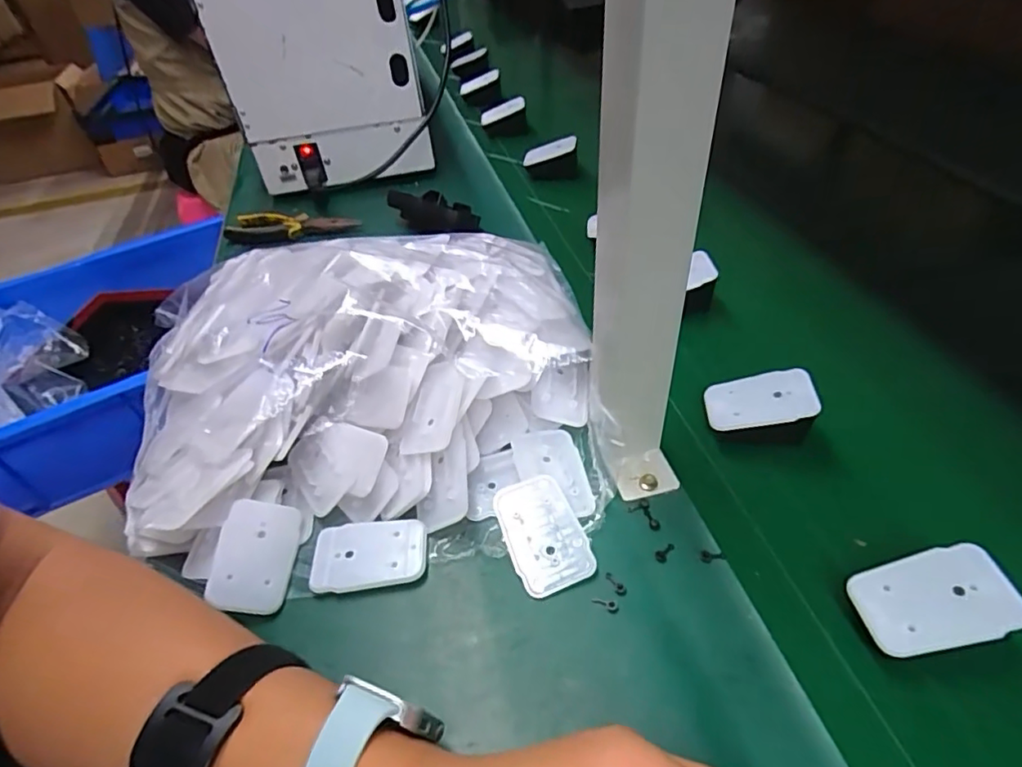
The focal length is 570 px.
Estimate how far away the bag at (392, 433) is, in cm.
40.1
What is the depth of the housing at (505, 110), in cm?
82.6
